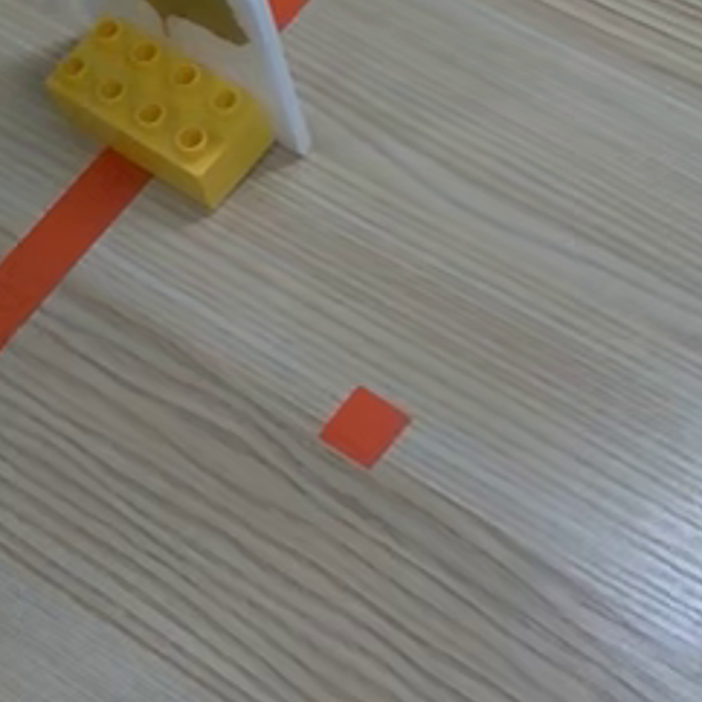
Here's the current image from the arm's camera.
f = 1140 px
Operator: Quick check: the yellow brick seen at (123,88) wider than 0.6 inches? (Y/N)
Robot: Y.
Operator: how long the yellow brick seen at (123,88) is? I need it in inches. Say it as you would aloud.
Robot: Three inches.
